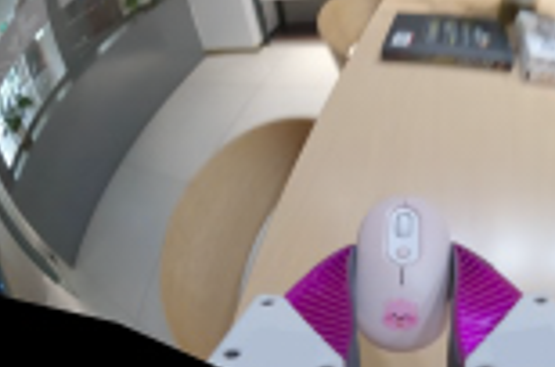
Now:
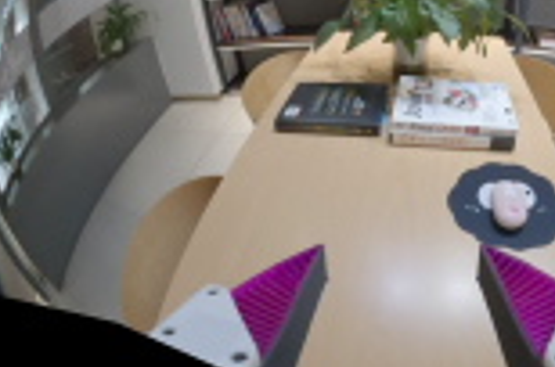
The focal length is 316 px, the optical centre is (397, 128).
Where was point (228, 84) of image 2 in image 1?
[269, 35]
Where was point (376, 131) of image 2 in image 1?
[509, 66]
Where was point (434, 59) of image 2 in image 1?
[532, 4]
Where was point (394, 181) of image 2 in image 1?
[544, 123]
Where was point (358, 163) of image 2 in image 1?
[498, 101]
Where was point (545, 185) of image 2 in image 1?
out of view
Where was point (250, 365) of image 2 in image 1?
on the gripper
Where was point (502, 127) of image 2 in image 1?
out of view
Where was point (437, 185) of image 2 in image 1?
out of view
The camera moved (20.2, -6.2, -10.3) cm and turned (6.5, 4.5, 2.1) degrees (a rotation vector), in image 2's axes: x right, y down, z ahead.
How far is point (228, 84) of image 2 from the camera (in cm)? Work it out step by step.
Match in image 1: (269, 35)
Lens distortion: too large to triangulate
Depth ~ 238.4 cm
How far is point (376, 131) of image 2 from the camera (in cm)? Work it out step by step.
Match in image 1: (509, 66)
Lens distortion: too large to triangulate
Depth ~ 67.5 cm
